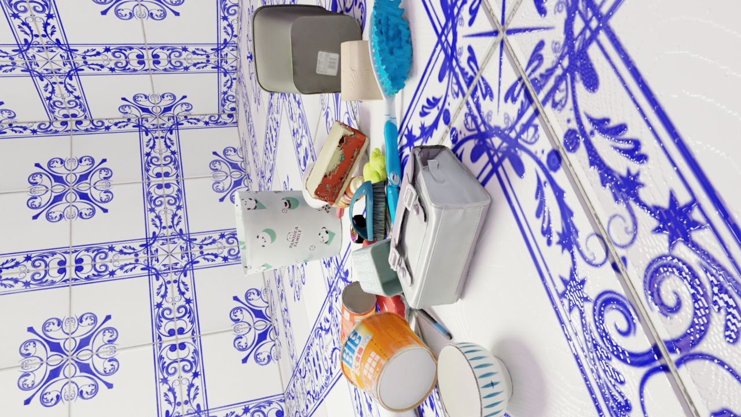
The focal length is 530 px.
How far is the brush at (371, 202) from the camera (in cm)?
103.0
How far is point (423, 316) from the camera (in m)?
0.90
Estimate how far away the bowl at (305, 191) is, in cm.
132.5
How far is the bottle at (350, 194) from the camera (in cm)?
116.8
